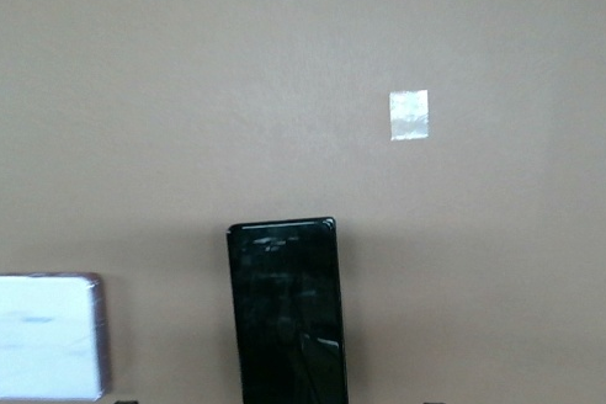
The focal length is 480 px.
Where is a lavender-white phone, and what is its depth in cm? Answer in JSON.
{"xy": [42, 336], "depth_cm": 31.7}
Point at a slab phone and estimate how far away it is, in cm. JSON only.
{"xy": [287, 334], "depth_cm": 31.0}
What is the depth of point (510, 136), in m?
0.307
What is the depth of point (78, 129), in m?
0.310
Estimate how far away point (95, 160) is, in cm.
31.2
